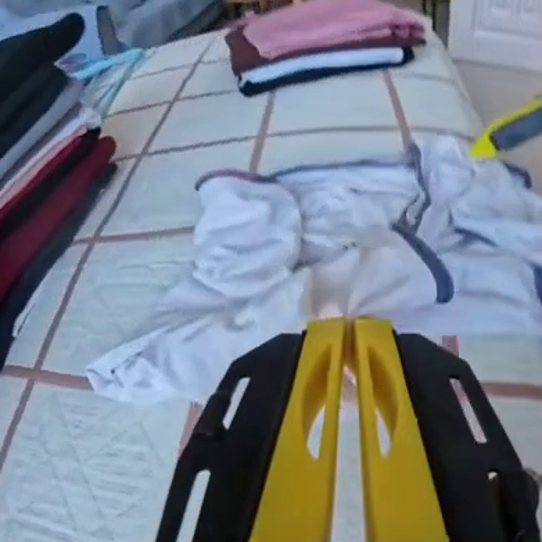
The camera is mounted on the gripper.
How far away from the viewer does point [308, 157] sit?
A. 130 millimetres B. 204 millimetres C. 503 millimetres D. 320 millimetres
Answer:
C.
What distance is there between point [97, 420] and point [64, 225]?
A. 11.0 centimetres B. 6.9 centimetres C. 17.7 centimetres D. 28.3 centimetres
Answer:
D.
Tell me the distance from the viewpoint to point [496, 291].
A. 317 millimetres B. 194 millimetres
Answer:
A.
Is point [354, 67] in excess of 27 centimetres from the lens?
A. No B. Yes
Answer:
B.
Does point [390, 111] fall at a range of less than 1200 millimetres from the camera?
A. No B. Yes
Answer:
B.
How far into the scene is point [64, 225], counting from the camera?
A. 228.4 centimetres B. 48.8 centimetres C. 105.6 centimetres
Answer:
B.
